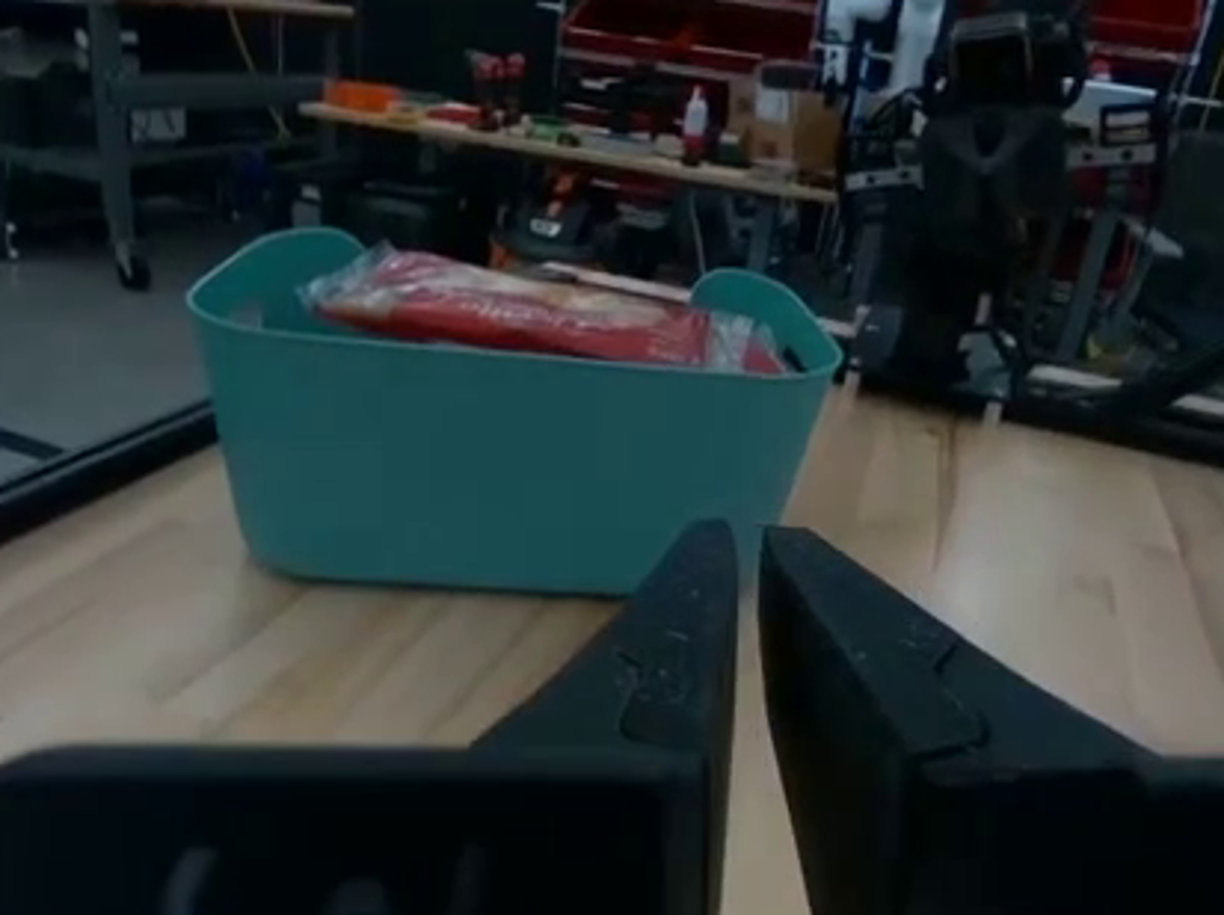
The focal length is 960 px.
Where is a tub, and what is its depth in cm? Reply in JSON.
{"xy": [502, 442], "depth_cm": 38.5}
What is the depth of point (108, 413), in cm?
238.0
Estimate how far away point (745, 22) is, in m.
3.613
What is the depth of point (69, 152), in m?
3.281
